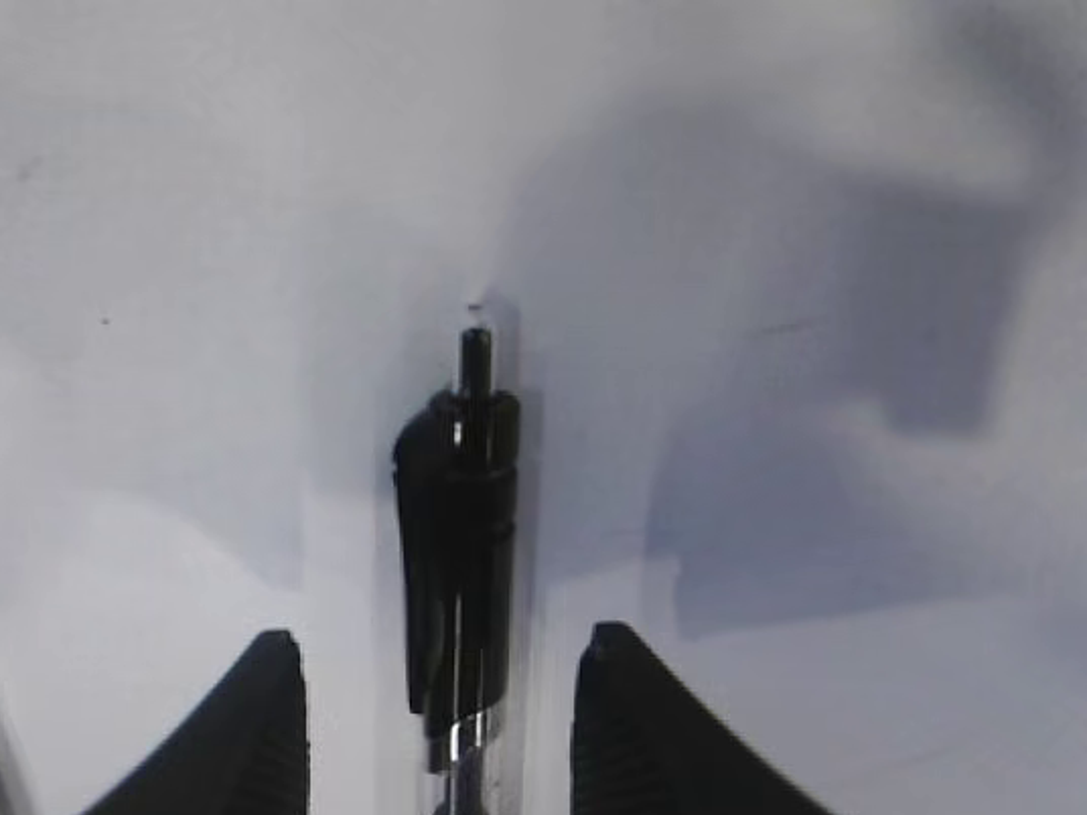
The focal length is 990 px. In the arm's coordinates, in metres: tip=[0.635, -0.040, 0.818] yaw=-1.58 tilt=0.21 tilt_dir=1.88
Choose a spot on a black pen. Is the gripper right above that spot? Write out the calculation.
Black pen: pixel (461, 670)
Going straight down, the gripper lands at: (445, 610)
Offset right in the image ~ 0.003 m
Offset up in the image ~ -0.009 m
Image right, in the arm's axes = (cos(yaw), sin(yaw)) = (cos(-1.58), sin(-1.58)) = (-0.009, -1.000)
Image up, in the arm's axes = (-sin(yaw), cos(yaw)) = (1.000, -0.009)
Move = offset right * image right + offset up * image up = 0.003 * (-0.009, -1.000) + (-0.009) * (1.000, -0.009) = (-0.009, -0.003) m
Target = tip + move = (0.635, -0.040) + (-0.009, -0.003) = (0.626, -0.043) m
Length of the move = sqrt((-0.009)**2 + (-0.003)**2) = 0.009 m
Lined up (within 0.02 m)? 0.009 < 0.02, so yes
